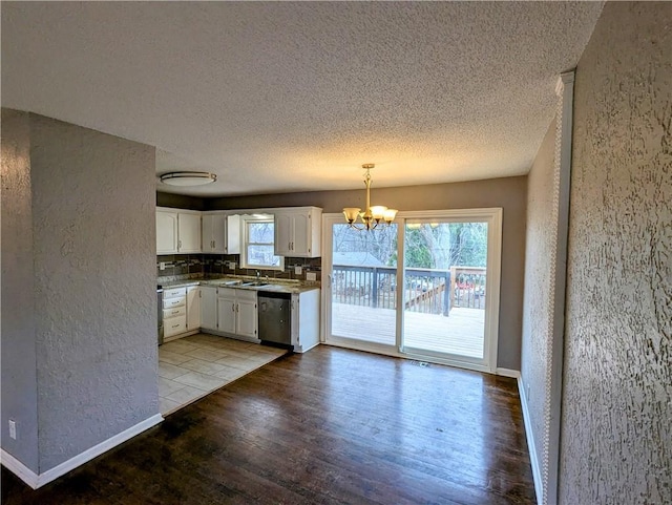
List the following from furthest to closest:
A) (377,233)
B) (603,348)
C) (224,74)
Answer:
(377,233)
(224,74)
(603,348)

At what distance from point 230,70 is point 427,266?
3539 millimetres

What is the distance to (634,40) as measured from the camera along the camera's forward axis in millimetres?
875

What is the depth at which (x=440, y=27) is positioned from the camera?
120 centimetres

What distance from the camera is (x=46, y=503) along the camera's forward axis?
1.97 metres

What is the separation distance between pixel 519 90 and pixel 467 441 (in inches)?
98.9

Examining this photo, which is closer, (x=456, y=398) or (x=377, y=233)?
(x=456, y=398)

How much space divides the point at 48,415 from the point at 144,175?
1.76 metres

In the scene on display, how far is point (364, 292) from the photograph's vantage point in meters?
4.88

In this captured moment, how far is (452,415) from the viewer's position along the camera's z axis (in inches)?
119

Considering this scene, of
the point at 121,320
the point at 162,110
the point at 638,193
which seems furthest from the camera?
the point at 121,320

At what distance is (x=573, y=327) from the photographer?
142 cm

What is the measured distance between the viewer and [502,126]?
7.23ft

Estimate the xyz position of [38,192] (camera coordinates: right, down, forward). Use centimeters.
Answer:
(-182, -37, 204)

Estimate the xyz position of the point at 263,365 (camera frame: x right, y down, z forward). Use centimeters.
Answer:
(-91, 142, 415)

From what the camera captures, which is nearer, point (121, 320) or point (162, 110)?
point (162, 110)

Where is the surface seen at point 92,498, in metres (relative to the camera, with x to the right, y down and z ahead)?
(-1.48, 1.49, 2.02)

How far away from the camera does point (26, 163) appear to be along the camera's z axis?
6.63ft

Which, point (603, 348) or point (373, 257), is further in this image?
point (373, 257)

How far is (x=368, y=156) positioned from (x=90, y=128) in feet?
6.77

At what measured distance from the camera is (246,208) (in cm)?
564

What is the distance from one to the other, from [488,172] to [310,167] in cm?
193

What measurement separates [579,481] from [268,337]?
411cm
